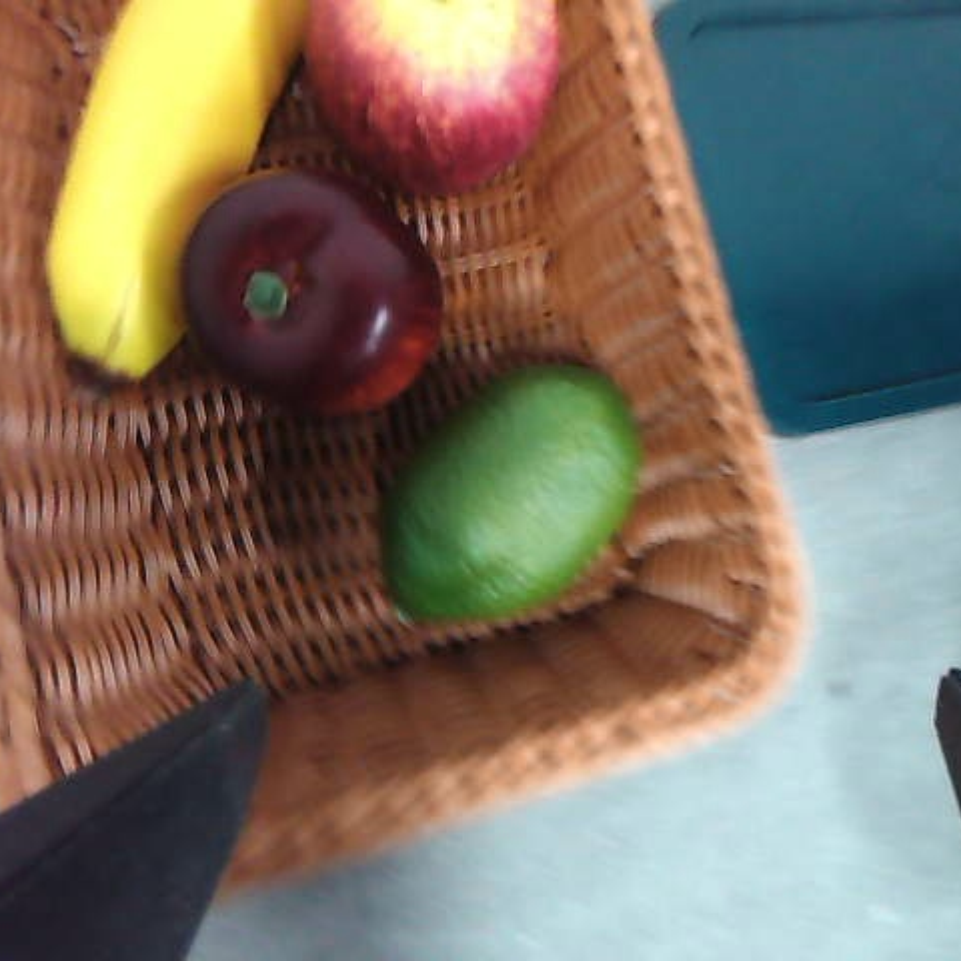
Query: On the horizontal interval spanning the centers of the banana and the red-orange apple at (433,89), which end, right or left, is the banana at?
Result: left
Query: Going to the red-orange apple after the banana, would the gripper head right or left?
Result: right
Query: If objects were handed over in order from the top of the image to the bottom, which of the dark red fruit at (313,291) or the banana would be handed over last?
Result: the dark red fruit
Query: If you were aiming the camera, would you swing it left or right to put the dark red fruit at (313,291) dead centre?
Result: left
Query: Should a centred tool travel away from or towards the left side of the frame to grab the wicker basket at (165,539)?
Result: towards
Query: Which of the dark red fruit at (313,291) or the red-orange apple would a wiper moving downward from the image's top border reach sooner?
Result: the red-orange apple
